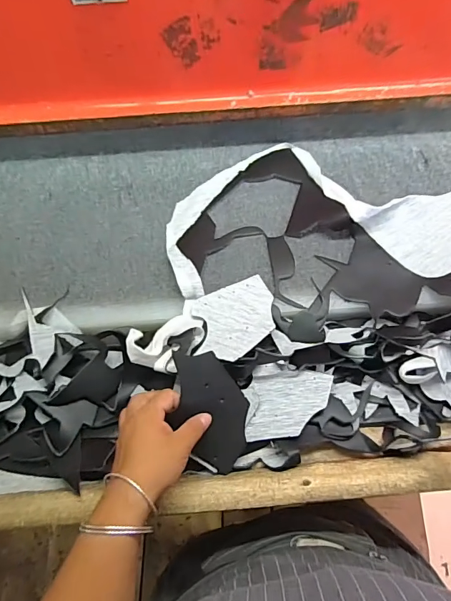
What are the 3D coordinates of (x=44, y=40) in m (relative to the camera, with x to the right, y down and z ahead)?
(-0.217, -0.311, 0.537)

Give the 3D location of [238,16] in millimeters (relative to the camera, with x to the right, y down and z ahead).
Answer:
(17, -330, 514)

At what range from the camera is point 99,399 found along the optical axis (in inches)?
19.84

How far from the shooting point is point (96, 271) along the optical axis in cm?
56.6

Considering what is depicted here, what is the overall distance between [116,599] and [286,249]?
1.424ft

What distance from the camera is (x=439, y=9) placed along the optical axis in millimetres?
515

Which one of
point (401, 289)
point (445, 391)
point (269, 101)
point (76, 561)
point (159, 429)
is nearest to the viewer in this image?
point (76, 561)

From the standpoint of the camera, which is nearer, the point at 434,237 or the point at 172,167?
the point at 434,237

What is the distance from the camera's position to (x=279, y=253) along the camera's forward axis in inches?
22.17

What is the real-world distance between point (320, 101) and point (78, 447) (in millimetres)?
553

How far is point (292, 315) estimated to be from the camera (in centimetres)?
51.9

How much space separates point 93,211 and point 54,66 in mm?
180

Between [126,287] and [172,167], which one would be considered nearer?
[126,287]

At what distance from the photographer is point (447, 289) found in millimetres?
508

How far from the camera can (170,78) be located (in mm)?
579

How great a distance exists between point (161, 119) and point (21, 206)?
9.36 inches

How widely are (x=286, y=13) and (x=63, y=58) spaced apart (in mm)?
280

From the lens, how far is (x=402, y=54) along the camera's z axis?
1.844 feet

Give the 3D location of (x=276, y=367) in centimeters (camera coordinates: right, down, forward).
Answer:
(6.4, 8.4, 49.1)

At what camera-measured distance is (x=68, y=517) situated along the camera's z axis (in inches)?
16.04

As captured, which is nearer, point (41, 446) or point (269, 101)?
point (41, 446)

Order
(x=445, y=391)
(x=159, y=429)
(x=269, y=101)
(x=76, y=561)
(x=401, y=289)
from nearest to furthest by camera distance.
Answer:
1. (x=76, y=561)
2. (x=159, y=429)
3. (x=445, y=391)
4. (x=401, y=289)
5. (x=269, y=101)

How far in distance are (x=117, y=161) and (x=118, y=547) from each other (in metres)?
0.53
